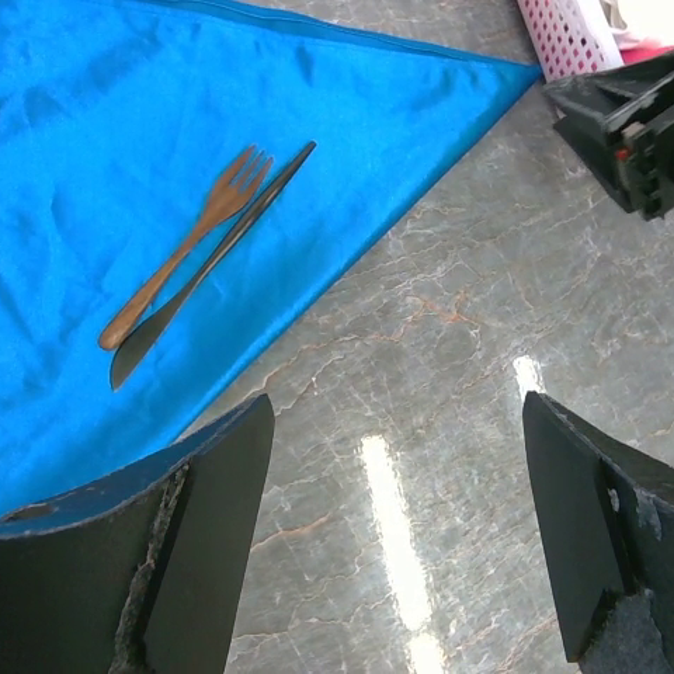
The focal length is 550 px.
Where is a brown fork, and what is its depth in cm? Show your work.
Location: (236, 186)
Edges: (102, 347), (263, 154)
Size in the image = sqrt((263 - 102)**2 + (347 - 154)**2) = 251 px
Real size ~ 16.5 cm
Distance from the camera = focal length * real size / size in the image = 550 * 16.5 / 251 = 36.2 cm
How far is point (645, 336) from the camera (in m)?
0.478
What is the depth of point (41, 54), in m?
0.340
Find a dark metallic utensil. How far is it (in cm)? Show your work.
Location: (128, 357)
Edges: (109, 378), (279, 172)
Size in the image = sqrt((279 - 109)**2 + (378 - 172)**2) = 267 px
Real size ~ 17.4 cm
Distance from the camera = focal length * real size / size in the image = 550 * 17.4 / 267 = 35.8 cm
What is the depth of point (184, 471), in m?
0.094
